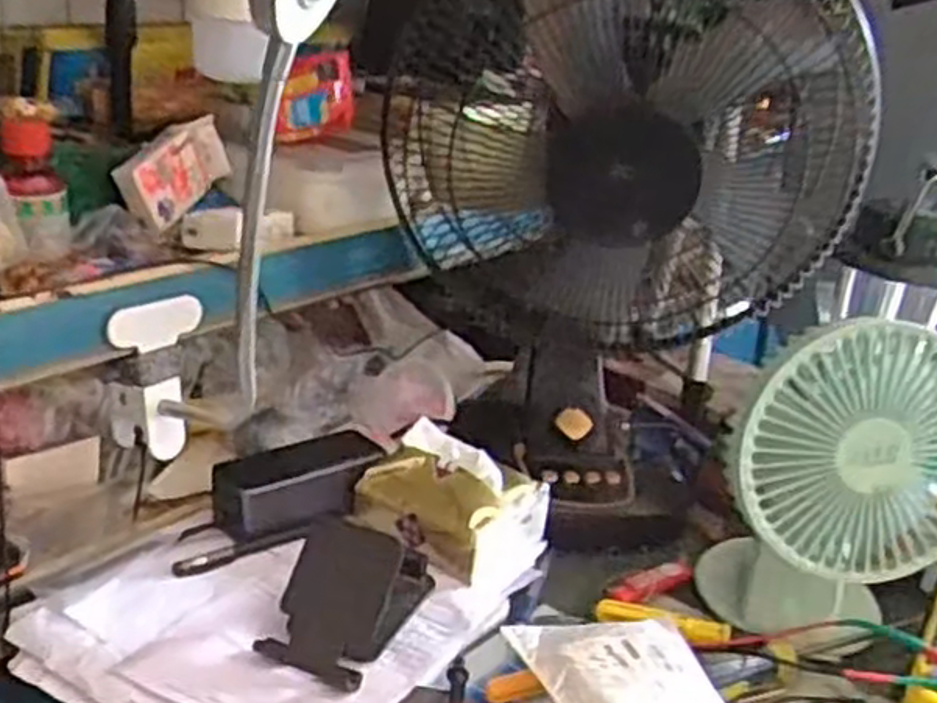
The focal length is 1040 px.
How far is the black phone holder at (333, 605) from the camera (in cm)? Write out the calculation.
Edges: (387, 533), (315, 678)
Actual span ≈ 10.3 cm
Span in pixels = √((387 − 315)² + (678 − 533)²) = 162 px
Distance from the camera = focal length × actual span ÷ span in pixels = 1040 × 10.3 ÷ 162 = 66.1 cm
